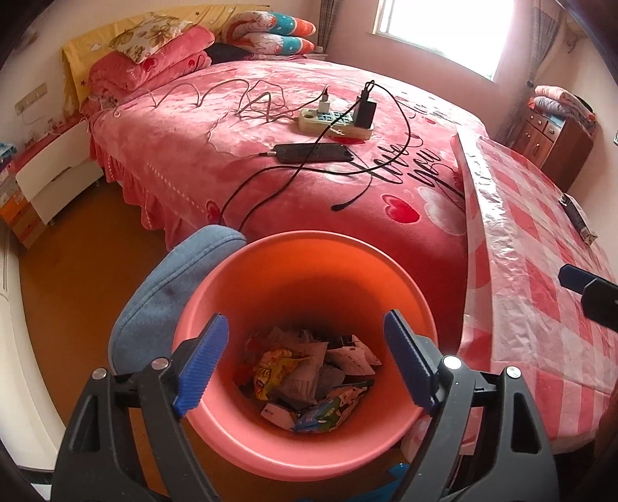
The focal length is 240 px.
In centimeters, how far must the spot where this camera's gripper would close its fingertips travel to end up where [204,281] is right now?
10.1

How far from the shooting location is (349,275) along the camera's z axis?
10.27 inches

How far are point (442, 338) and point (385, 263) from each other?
126 millimetres

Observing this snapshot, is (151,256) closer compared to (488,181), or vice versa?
(488,181)

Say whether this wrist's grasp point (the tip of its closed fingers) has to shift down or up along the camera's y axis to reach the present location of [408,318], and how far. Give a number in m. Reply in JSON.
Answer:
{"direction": "down", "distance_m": 0.031}

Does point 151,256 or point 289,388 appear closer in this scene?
point 289,388

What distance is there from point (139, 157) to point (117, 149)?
0.24 m

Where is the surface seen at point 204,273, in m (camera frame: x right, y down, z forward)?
(-0.114, 0.024, 0.249)

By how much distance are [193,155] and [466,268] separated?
0.50m

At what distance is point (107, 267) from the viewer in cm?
72.6

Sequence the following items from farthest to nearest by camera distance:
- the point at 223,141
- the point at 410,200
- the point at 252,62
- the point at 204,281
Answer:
the point at 252,62 > the point at 223,141 > the point at 410,200 > the point at 204,281

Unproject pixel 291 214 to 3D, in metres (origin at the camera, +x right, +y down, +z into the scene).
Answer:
(-0.019, -0.051, 0.320)

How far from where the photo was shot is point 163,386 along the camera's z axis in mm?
58

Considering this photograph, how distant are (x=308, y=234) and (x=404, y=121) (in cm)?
61.5

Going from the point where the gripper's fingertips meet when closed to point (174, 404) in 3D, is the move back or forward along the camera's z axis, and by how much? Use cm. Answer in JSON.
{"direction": "back", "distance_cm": 7.6}

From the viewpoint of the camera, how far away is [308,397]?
0.27 meters

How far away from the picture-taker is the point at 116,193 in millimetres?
980

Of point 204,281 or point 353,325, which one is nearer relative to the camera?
point 204,281

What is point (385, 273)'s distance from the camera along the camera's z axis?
0.23 metres

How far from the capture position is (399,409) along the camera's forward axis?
16.3 centimetres

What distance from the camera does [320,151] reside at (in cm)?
40.2

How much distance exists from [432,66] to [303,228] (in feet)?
8.97

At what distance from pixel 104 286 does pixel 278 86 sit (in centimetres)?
102.8

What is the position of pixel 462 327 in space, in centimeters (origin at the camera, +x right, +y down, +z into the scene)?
(13.0, 6.3, 15.7)

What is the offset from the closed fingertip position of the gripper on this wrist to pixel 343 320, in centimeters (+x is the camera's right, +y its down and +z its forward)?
(5.4, 6.1, 18.6)

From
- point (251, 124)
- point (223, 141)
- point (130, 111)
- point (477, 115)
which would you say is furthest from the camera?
point (477, 115)

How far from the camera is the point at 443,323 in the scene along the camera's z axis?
240mm
